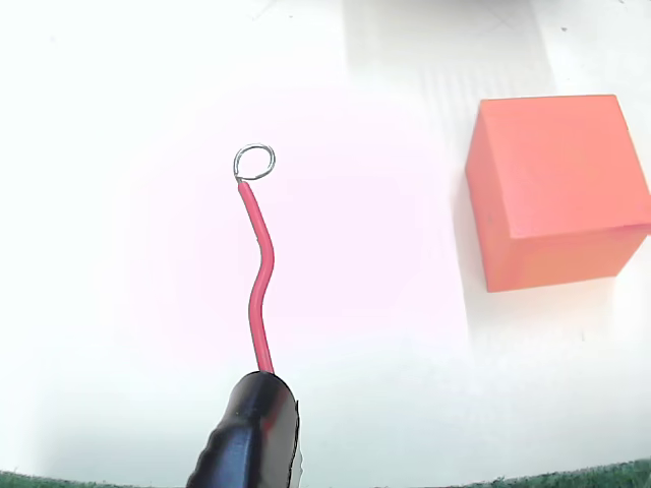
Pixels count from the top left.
Tell me the distance from the viewpoint to the cube at <554, 187>. [metres] Just the number.
Answer: 0.213
Estimate the real-world distance between the cube at <554, 187> and the spot at <368, 265>. [metres] Just the number.
Answer: 0.075
Looking from the camera, how much further away is the spot at <356, 172> than the spot at <549, 467>, in metres? Just the number.
Answer: 0.049
How far away does the spot at <227, 194> sit from the point where this was shot, in metres? Just the number.
Answer: 0.266
How far away does the spot at <506, 456> sit from the point where this was shot, in metres? Just the number.
Answer: 0.222
What's the camera's distance to the spot at <524, 380>, in metres? Just the number.
Answer: 0.233
Report the depth value at the spot at <64, 202>. [metres] Just the number.
Answer: 0.267
